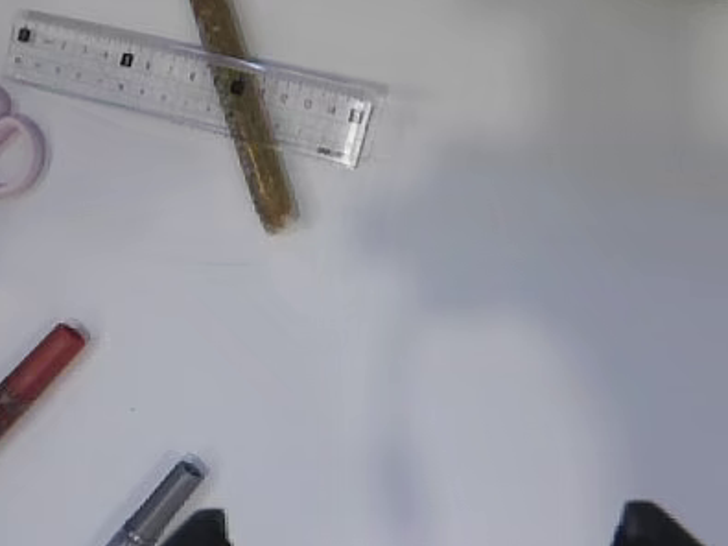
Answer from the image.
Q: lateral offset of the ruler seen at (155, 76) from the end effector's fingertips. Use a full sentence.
I need to move sideways to line up with the ruler seen at (155, 76), and the move is 98 millimetres left.
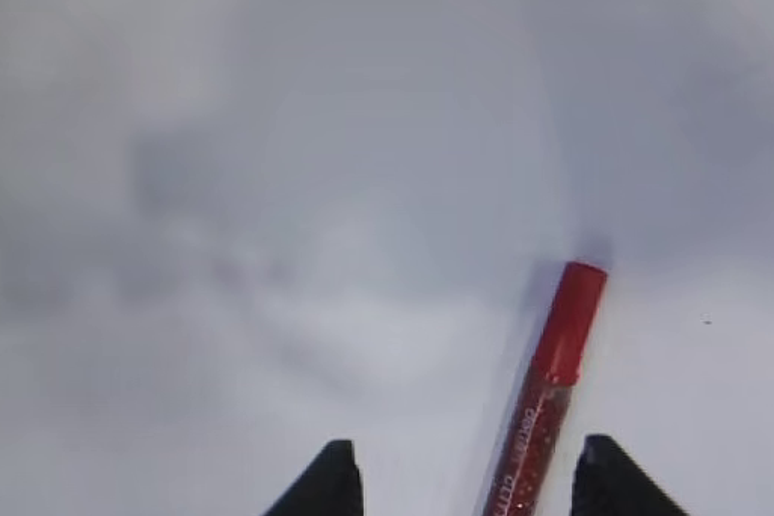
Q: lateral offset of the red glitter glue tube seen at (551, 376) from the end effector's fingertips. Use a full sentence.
I need to move sideways to line up with the red glitter glue tube seen at (551, 376), and the move is 25 millimetres right.
